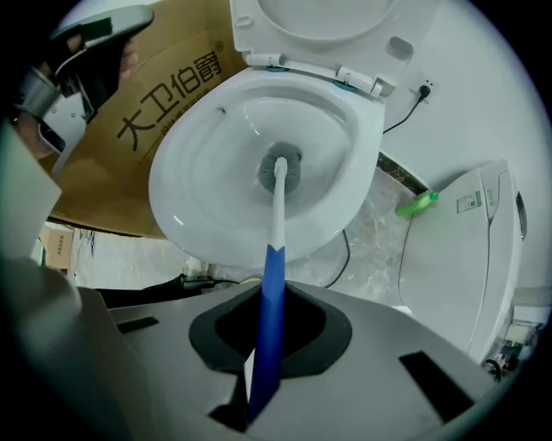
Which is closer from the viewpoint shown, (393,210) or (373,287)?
(373,287)

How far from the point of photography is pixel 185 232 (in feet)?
0.432

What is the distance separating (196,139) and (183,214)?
0.181 meters

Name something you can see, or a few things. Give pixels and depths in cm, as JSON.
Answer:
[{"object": "blue grip", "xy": [270, 319], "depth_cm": 7.8}, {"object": "bowl", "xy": [183, 195], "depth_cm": 17.7}]

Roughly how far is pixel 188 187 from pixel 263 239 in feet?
0.588

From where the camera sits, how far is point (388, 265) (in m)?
0.447

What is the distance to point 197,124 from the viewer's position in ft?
0.639

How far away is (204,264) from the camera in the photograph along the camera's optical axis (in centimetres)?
45.6

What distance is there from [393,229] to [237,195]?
0.670m

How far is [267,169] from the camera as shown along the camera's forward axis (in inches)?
7.88

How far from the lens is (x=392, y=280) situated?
1.415 feet

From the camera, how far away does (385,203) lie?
513 mm

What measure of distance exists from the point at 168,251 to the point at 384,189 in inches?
42.37

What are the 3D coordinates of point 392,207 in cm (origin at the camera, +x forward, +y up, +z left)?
(50.8, 5.4, -56.5)

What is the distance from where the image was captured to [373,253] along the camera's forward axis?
464 mm

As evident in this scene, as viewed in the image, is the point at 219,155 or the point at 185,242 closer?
the point at 185,242

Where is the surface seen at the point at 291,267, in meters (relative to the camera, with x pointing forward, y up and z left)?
(0.469, -0.185, -0.055)

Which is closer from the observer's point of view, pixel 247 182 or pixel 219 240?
pixel 219 240
